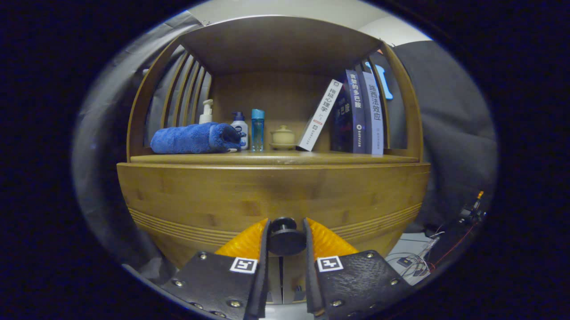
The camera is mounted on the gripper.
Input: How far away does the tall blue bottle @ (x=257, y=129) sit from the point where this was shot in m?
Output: The camera depth at the tall blue bottle @ (x=257, y=129) is 0.422 metres.
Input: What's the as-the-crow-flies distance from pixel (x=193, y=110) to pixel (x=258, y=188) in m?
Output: As the crow flies, pixel (x=193, y=110) to pixel (x=258, y=188) is 0.396 metres.
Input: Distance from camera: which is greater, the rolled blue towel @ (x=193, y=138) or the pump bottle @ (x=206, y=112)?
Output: In terms of distance to the camera, between the rolled blue towel @ (x=193, y=138) and the pump bottle @ (x=206, y=112) the larger belongs to the pump bottle.
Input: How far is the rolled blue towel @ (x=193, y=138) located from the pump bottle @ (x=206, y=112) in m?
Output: Straight-line distance, the rolled blue towel @ (x=193, y=138) to the pump bottle @ (x=206, y=112): 0.241 metres.
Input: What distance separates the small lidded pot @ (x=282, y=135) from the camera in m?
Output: From where the picture was taken, the small lidded pot @ (x=282, y=135) is about 0.404 metres away.
